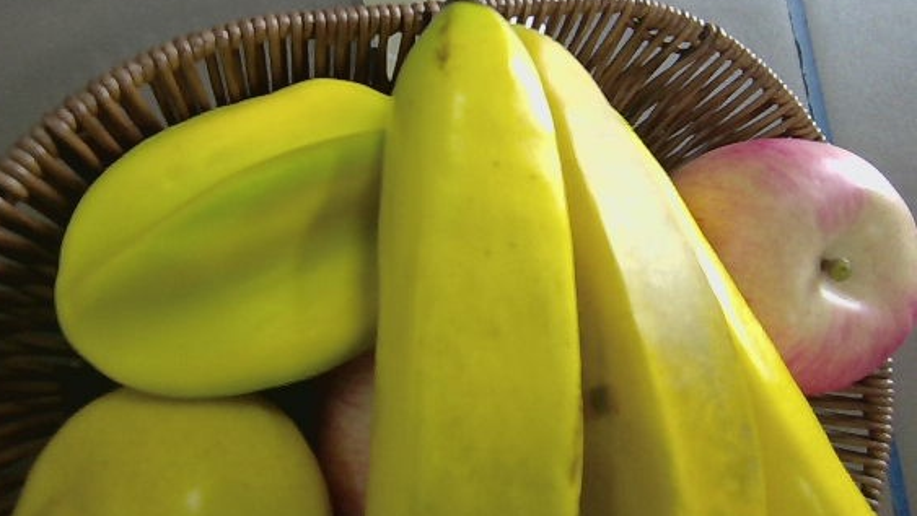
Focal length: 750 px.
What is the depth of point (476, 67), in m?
0.15
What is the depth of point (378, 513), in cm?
13.1
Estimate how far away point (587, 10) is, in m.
0.23
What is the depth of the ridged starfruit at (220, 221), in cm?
17.3
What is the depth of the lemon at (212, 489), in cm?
16.1
